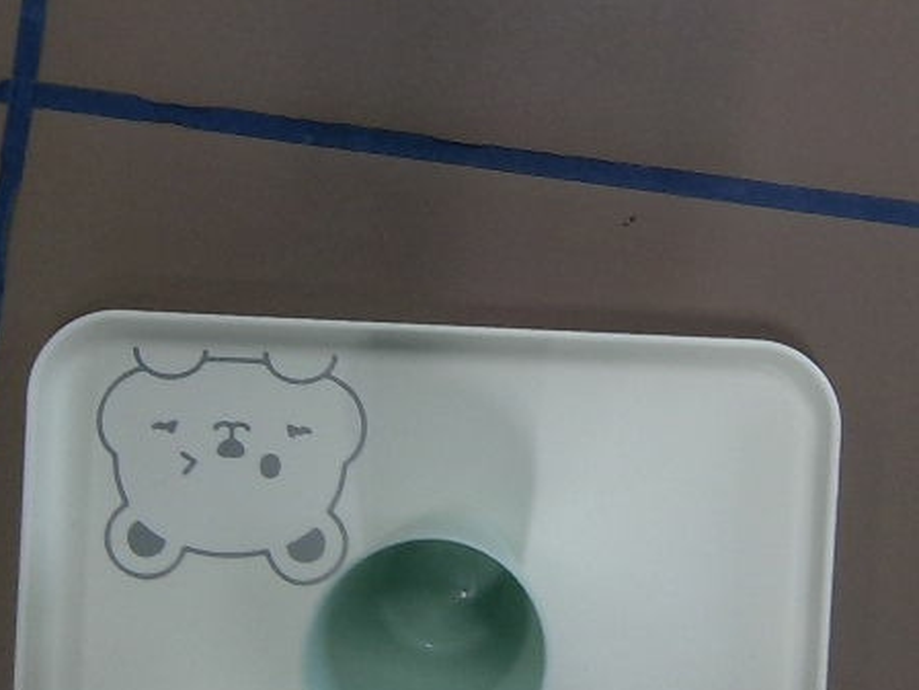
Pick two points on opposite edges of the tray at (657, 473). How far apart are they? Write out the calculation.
True size ~ 31.0 cm
Edge pixels: (20, 554), (830, 590)
Size in the image = sqrt((830 - 20)**2 + (590 - 554)**2) = 811 px
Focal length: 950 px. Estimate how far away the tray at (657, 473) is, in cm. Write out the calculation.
Distance from the camera = focal length * true size / size in the image = 950 * 31.0 / 811 = 36.3 cm
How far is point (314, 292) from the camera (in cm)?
37.0
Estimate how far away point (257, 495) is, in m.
0.368
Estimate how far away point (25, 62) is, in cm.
36.8
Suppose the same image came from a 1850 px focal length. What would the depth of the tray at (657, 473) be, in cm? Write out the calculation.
Distance from the camera = focal length * true size / size in the image = 1850 * 31.0 / 811 = 70.7 cm
